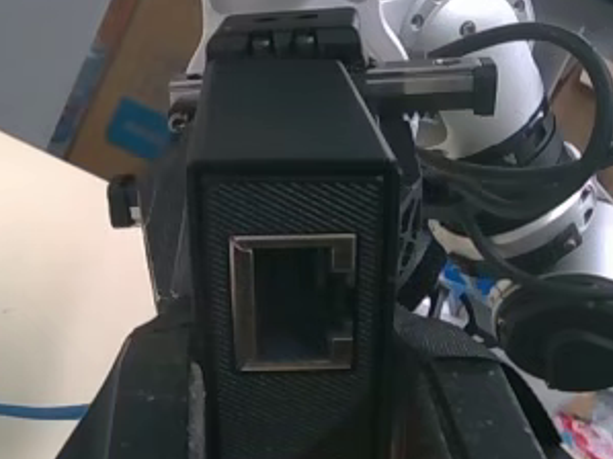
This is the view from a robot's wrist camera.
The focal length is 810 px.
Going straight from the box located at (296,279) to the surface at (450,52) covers 21.7 cm.
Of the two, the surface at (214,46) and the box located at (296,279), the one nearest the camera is the box located at (296,279).
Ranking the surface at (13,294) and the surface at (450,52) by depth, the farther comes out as the surface at (13,294).
